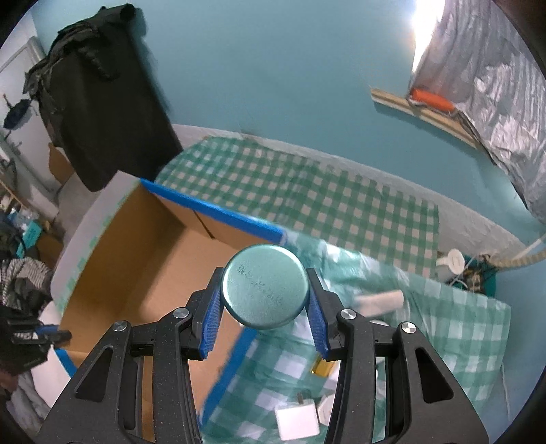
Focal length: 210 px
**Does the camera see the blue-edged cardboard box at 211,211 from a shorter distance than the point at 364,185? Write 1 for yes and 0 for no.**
1

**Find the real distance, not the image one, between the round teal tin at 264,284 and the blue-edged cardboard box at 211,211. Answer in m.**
roughly 0.142 m

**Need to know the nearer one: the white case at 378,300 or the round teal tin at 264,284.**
the round teal tin

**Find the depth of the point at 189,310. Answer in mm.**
roughly 81 mm

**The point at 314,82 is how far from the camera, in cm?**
roughly 54.7 cm

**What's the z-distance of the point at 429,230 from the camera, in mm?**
roughly 603 mm

